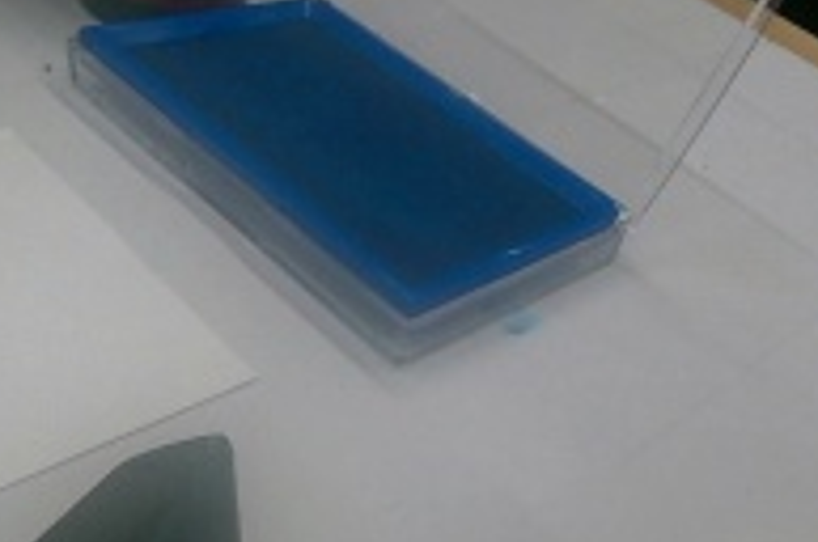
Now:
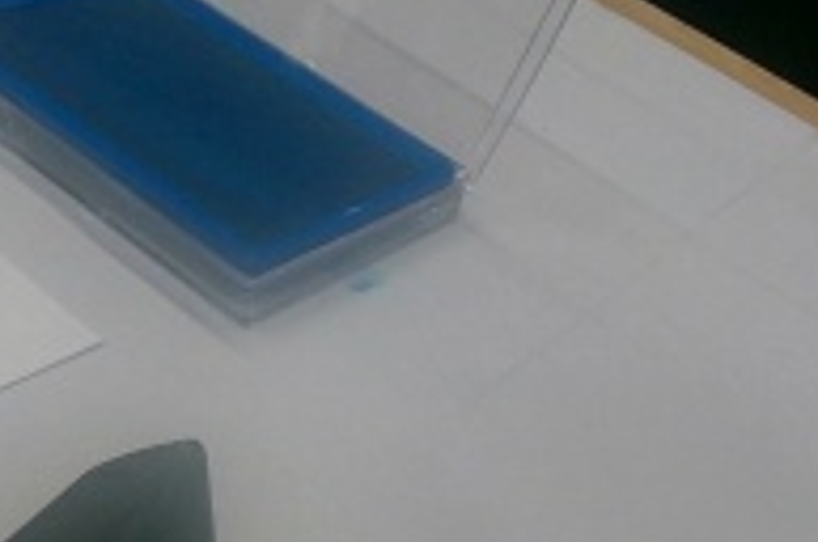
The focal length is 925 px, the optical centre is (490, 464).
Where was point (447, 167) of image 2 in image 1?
[610, 208]
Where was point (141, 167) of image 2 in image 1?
[306, 201]
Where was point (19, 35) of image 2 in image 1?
[195, 66]
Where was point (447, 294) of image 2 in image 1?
[603, 341]
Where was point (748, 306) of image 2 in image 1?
out of view
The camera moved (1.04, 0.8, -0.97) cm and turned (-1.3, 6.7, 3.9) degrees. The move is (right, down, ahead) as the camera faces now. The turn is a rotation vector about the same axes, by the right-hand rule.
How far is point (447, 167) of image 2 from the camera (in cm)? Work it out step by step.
Match in image 1: (610, 208)
Lens distortion: small
With the camera's turn undone = (610, 208) rotated by (1.3, -6.7, -3.9) degrees = (483, 183)
Parallax in x = 483 - 447 = 36 px
Pixels from centre = 483 - 490 = -7 px
Depth = (focal length * move right - pixels from centre * move ahead) / parallax = (925 * 1.04 - (-7) * (-0.97)) / 36 = (962 - 6.79) / 36 = 955.21 / 36 = 26.5 cm
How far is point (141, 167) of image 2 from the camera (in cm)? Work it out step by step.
Match in image 1: (306, 201)
Lens distortion: small
With the camera's turn undone = (306, 201) rotated by (1.3, -6.7, -3.9) degrees = (170, 187)
Parallax in x = 170 - 141 = 29 px
Pixels from centre = 170 - 490 = -320 px
Depth = (focal length * move right - pixels from centre * move ahead) / parallax = (925 * 1.04 - (-320) * (-0.97)) / 29 = (962 - 310.4) / 29 = 651.6 / 29 = 22.5 cm
